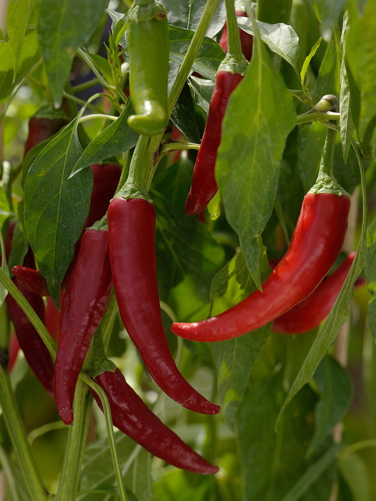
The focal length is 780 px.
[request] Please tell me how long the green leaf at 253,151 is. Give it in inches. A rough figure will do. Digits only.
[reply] 4
